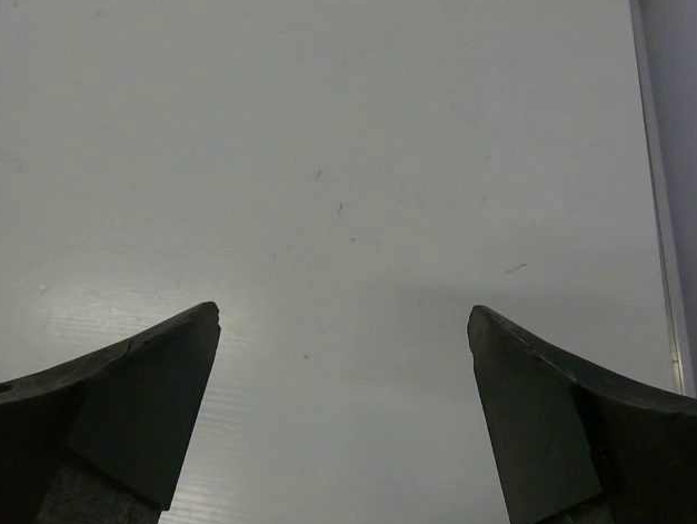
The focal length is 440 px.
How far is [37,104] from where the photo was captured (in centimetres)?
39.0

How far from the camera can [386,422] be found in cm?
31.1

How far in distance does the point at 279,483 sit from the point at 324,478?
0.03 m

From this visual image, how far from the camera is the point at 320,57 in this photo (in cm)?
40.3

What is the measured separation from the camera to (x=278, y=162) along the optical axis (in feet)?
1.22

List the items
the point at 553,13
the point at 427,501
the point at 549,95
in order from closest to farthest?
the point at 427,501, the point at 549,95, the point at 553,13

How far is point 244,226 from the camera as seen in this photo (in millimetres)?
355

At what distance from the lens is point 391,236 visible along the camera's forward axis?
13.85 inches

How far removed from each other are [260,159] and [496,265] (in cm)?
21.4

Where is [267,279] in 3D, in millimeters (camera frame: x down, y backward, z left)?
(14, -342, 63)

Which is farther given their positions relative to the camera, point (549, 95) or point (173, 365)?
point (549, 95)

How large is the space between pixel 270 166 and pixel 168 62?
5.79 inches

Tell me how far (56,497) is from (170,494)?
1.82 inches

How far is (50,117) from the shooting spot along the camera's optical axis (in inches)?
15.18

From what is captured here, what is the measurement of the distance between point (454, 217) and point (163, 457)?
0.29 metres

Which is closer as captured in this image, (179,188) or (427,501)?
(427,501)

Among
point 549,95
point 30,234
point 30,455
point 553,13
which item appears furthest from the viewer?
point 553,13

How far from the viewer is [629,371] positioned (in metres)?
0.32

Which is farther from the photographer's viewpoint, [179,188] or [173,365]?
[179,188]

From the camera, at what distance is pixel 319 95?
39.1 centimetres

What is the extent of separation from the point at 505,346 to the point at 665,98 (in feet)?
1.42

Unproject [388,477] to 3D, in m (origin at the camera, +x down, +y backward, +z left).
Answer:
(0.149, -0.301, -0.028)

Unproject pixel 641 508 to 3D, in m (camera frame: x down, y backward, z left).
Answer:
(0.035, -0.061, -0.042)
